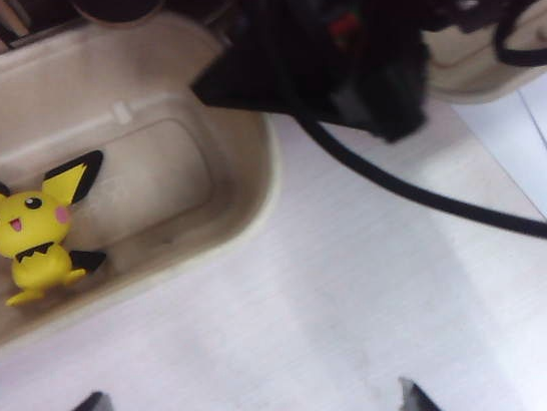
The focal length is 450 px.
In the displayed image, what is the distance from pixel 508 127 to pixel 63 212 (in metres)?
0.24

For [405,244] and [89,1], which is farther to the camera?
[405,244]

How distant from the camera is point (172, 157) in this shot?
0.789 feet

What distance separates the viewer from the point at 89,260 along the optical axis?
228 mm

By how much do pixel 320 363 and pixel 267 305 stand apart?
0.04m

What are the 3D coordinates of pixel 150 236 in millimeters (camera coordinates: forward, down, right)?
(233, 15, -62)

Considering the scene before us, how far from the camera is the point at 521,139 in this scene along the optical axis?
0.26m

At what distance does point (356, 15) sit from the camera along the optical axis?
12.0 cm

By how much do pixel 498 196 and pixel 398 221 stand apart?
6.0cm

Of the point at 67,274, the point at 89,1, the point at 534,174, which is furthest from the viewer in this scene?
the point at 534,174

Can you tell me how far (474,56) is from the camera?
0.26 metres

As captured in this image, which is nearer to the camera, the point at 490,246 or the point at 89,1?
the point at 89,1

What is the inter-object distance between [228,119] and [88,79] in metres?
0.07

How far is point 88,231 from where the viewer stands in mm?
232

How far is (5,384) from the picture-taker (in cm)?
21.7

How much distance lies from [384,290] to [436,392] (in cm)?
5.8

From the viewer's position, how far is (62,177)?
23.2 cm

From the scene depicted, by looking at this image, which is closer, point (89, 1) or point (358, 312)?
point (89, 1)

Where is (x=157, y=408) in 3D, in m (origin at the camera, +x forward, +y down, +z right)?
(0.219, 0.097, -0.055)

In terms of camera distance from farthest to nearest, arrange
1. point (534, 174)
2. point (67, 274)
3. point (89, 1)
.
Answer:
point (534, 174) → point (67, 274) → point (89, 1)

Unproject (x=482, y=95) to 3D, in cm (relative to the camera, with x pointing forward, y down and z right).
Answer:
(21.0, -5.1, 9.8)

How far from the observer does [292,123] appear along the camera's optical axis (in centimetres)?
25.0

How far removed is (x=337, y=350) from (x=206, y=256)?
3.59 inches
